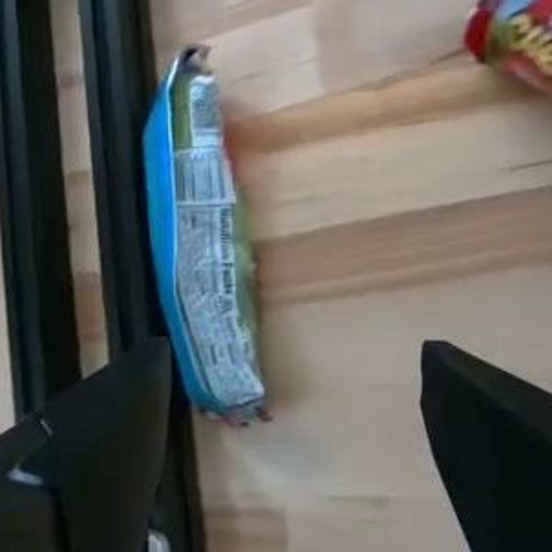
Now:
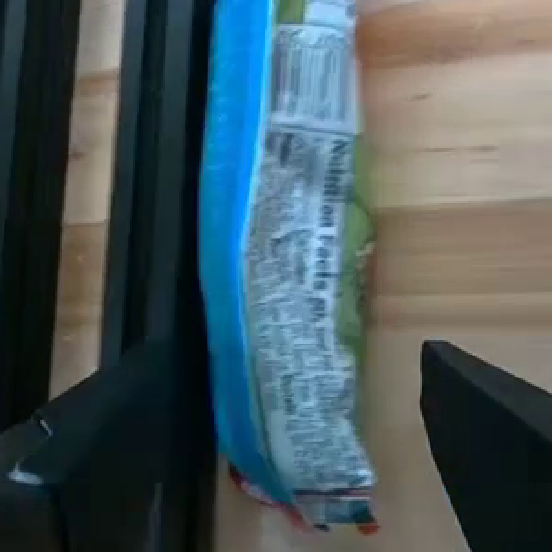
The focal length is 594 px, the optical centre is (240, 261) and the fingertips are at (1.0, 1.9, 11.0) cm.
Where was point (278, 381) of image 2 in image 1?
[207, 349]
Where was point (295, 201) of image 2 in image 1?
[205, 247]
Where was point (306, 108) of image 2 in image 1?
[201, 195]
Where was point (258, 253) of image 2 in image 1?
[187, 280]
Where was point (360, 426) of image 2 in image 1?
[258, 367]
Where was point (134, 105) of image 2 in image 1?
[104, 197]
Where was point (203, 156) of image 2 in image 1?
[149, 226]
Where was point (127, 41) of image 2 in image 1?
[93, 153]
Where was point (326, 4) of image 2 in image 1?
[203, 135]
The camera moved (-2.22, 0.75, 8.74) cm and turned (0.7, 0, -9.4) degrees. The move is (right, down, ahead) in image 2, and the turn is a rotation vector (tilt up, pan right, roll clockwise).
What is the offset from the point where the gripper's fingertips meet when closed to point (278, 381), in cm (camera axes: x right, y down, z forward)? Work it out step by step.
Same point in image 1: (207, 349)
Lens distortion: small
Corrected for the turn = (207, 349) rotated by (-0.7, 0, 9.4) degrees = (192, 350)
Parallax in x = 192 - 278 = -86 px
Pixels from centre = 192 - 240 = -48 px
Depth = (focal length * move right - pixels from centre * move ahead) / parallax = (594 * (-2.22) - (-48) * 8.74) / (-86) = (-1318.68 - (-419.52)) / (-86) = -899.16 / (-86) = 10.5 cm
Right of the camera = (x - centre x) * depth / focal length = (278 - 240) * 10.5 / 594 = 0.7 cm
Down from the camera = (y - centre y) * depth / focal length = (381 - 261) * 10.5 / 594 = 2.1 cm
Offset = (right, down, depth) - fingertips = (0.7, 2.1, 10.5) - (1.0, 1.9, 11.0) = (-0.3, 0.2, -0.5) cm
Would the fingertips close on that exact spot? yes
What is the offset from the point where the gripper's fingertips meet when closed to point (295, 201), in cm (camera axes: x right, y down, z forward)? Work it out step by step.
Same point in image 1: (205, 247)
Lens distortion: small
Corrected for the turn = (205, 247) rotated by (-0.7, 0, 9.4) degrees = (207, 249)
Parallax in x = 207 - 295 = -88 px
Pixels from centre = 207 - 240 = -33 px
Depth = (focal length * move right - pixels from centre * move ahead) / parallax = (594 * (-2.22) - (-33) * 8.74) / (-88) = (-1318.68 - (-288.42)) / (-88) = -1030.26 / (-88) = 11.7 cm
Right of the camera = (x - centre x) * depth / focal length = (295 - 240) * 11.7 / 594 = 1.1 cm
Down from the camera = (y - centre y) * depth / focal length = (201 - 261) * 11.7 / 594 = -1.2 cm
Offset = (right, down, depth) - fingertips = (1.1, -1.2, 11.7) - (1.0, 1.9, 11.0) = (0.1, -3.1, 0.7) cm
Would the fingertips close on that exact spot? no
